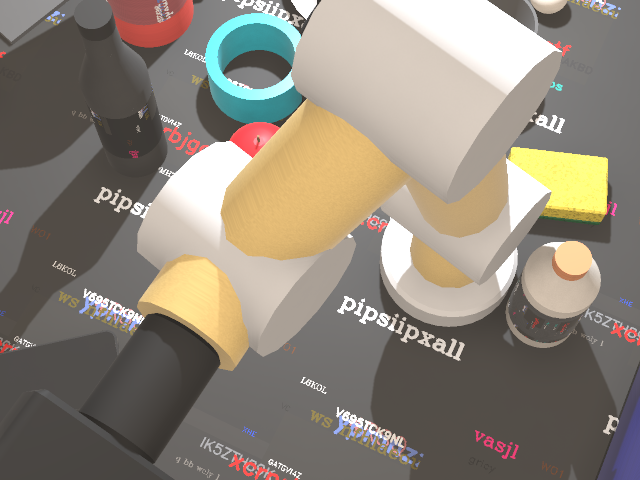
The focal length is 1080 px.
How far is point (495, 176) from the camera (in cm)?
71.4
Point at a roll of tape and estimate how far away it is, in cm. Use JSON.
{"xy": [244, 41], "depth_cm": 109.3}
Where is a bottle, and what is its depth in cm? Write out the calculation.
Pixel: (553, 293)
Endpoints: (520, 276), (586, 309)
Apparent size = √((586 - 520)² + (309 - 276)²) = 74 px
Real size ≈ 6.1 cm
Depth = focal length · real size / apparent size = 1080 · 6.1 / 74 = 89.0 cm
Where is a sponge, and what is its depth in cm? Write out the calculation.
Pixel: (568, 183)
Endpoints: (553, 219), (561, 153)
Apparent size = √((561 - 553)² + (219 - 153)²) = 66 px
Real size ≈ 6.4 cm
Depth = focal length · real size / apparent size = 1080 · 6.4 / 66 = 104.7 cm
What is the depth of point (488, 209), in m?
0.781
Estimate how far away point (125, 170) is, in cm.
104.2
